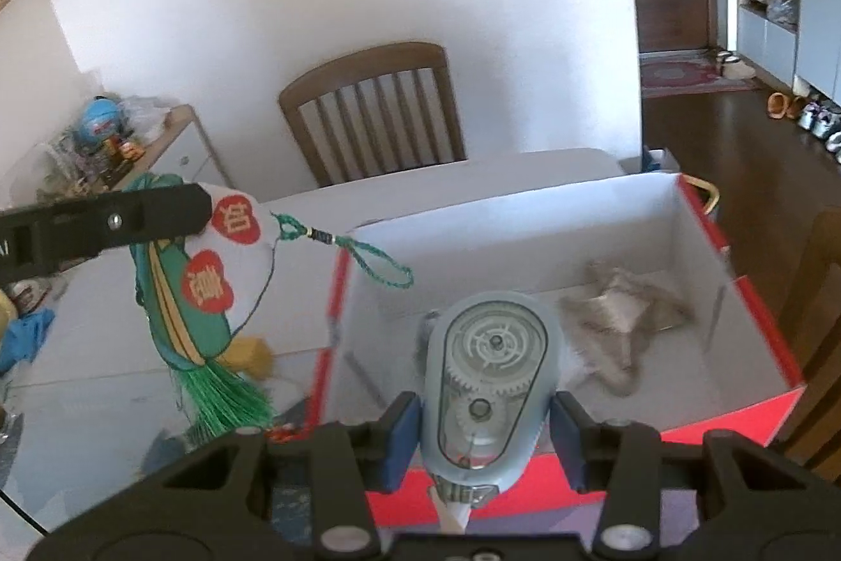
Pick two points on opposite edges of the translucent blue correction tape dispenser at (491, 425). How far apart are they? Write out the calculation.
Physical span ≈ 6.0 cm
Edges: (491, 292), (491, 499)
Span in the image = 499 - 292 = 207 px
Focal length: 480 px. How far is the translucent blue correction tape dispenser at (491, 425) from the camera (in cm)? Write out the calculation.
Distance = focal length · physical span / span in the image = 480 · 6.0 / 207 = 13.9 cm
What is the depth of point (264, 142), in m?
1.283
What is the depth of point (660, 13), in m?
2.480
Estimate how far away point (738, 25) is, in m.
2.320
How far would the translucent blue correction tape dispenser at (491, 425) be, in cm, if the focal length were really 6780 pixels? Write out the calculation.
Distance = focal length · physical span / span in the image = 6780 · 6.0 / 207 = 196.5 cm
